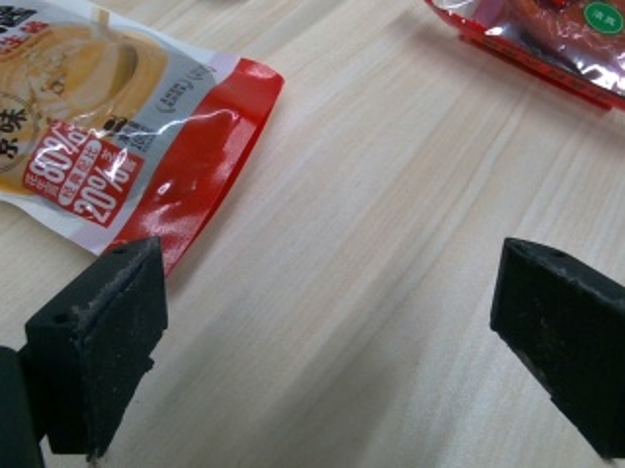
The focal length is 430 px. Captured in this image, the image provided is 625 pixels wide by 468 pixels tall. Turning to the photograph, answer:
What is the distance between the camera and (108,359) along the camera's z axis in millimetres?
66

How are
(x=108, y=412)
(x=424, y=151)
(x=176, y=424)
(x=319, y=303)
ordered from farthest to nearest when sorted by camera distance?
(x=424, y=151) → (x=319, y=303) → (x=176, y=424) → (x=108, y=412)

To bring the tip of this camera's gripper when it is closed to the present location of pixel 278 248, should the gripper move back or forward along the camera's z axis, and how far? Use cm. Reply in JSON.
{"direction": "forward", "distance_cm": 2.4}

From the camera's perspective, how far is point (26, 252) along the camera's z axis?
124 millimetres

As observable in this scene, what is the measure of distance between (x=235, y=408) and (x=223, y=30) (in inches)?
5.87

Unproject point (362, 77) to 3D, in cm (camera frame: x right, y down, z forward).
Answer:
(2.1, -6.6, 17.8)

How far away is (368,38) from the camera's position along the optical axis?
0.620ft

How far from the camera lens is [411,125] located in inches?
6.71

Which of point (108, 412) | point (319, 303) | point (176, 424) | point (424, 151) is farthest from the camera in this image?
point (424, 151)

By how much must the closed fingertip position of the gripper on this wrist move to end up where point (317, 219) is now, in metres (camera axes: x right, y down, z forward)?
(-0.003, -0.013, 0.032)

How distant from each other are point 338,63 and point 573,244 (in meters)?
0.115

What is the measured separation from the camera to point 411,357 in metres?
0.129

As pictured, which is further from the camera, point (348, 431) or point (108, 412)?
point (348, 431)

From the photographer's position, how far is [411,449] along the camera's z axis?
0.118 meters

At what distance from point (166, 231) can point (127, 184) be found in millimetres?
19

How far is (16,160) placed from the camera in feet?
0.404

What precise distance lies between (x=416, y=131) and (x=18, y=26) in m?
0.152

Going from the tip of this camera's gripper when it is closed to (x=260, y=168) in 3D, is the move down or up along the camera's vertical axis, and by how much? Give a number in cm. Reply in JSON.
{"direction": "up", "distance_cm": 3.1}

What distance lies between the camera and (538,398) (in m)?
0.130

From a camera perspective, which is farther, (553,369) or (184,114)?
(184,114)

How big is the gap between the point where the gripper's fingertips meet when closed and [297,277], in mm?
24

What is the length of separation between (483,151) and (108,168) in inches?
5.42

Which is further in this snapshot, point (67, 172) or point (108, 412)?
point (67, 172)

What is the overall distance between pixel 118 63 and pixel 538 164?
0.531 feet

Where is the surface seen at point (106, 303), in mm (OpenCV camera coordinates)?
(-33, 11, 66)

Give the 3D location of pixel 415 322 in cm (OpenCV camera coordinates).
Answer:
(3.2, 2.8, 13.5)

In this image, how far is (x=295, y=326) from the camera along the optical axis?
0.420ft
